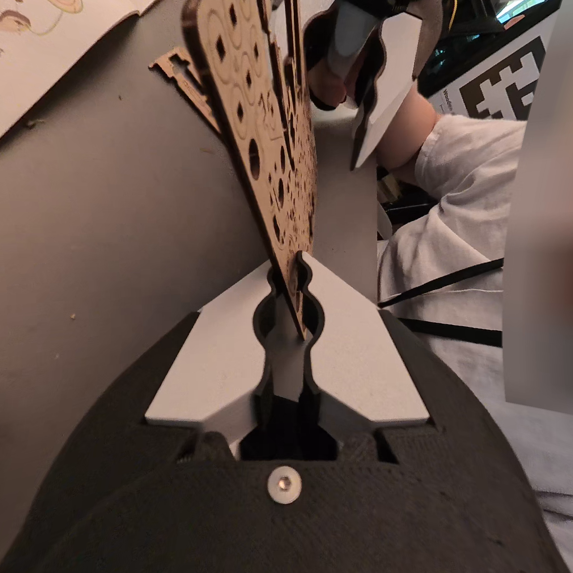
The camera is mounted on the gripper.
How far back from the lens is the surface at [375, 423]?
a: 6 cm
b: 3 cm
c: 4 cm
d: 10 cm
a: 6 cm
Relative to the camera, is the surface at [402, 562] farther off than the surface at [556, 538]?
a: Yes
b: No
b: No
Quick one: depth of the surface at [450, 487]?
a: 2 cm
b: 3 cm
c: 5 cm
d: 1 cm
c: 5 cm
